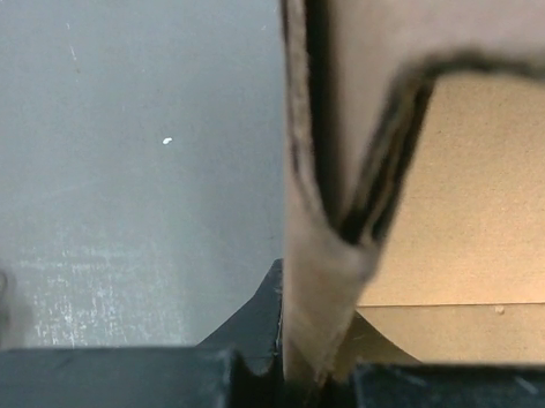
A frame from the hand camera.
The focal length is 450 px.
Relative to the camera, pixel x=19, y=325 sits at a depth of 201 mm.
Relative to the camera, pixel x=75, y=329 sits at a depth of 202 mm.
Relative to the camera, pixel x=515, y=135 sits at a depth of 99 mm.
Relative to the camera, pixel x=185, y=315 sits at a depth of 203 mm.
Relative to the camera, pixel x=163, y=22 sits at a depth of 215 mm.
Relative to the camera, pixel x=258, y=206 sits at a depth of 208 mm.
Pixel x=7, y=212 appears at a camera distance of 206 mm.
